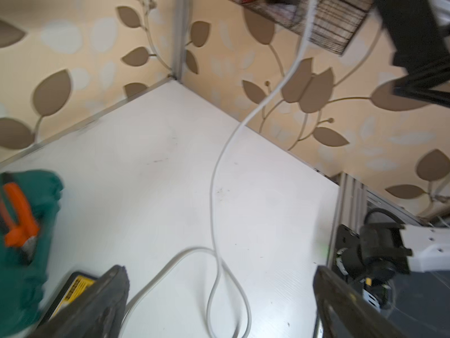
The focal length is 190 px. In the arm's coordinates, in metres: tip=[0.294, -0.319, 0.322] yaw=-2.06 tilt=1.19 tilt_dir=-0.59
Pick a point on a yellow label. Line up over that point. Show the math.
Yellow label: at (82, 279)
Spot straight below the gripper: (177, 322)
Gap right in the picture ≈ -0.161 m
Gap up in the picture ≈ 0.047 m
Picture right, in the arm's axes = (cos(yaw), sin(yaw)) = (cos(-2.06), sin(-2.06)) = (-0.470, -0.883)
Picture up, in the arm's axes = (-sin(yaw), cos(yaw)) = (0.883, -0.470)
Move = gap right × picture right + gap up × picture up = -0.161 × (-0.470, -0.883) + 0.047 × (0.883, -0.470) = (0.117, 0.120) m
New position = tip + move = (0.294, -0.319) + (0.117, 0.120) = (0.411, -0.199) m
Length of the move = √(0.117² + 0.120²) = 0.168 m
Lined up already (within 0.02 m)? 0.168 ≥ 0.02, so no
